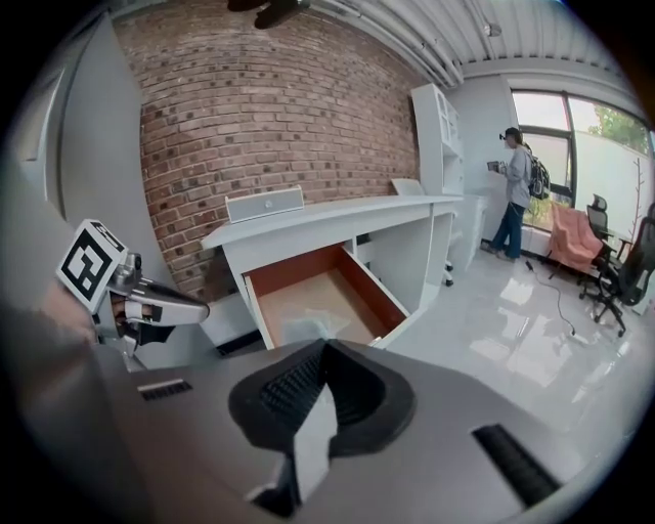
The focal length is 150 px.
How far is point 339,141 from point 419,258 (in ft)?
2.93

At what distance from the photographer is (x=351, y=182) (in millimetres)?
1002

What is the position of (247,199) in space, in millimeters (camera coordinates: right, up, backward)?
(-243, 197, -404)

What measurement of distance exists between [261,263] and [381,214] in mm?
381

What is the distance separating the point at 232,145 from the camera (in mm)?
564

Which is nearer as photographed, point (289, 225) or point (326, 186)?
point (289, 225)

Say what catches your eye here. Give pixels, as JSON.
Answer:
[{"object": "small translucent plastic pouch", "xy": [305, 331]}]

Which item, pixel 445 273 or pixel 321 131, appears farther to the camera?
pixel 445 273

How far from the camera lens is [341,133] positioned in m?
0.84

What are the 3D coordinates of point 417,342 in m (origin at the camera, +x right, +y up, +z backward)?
(0.515, -0.451, -0.779)

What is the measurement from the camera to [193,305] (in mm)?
161

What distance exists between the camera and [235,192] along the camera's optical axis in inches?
25.70

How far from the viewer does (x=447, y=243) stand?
34.93 inches

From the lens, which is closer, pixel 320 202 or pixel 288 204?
pixel 288 204

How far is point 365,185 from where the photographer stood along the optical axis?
3.544 ft

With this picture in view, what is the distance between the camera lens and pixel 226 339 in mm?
849

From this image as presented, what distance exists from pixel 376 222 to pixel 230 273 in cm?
76.3

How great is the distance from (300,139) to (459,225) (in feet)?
4.96
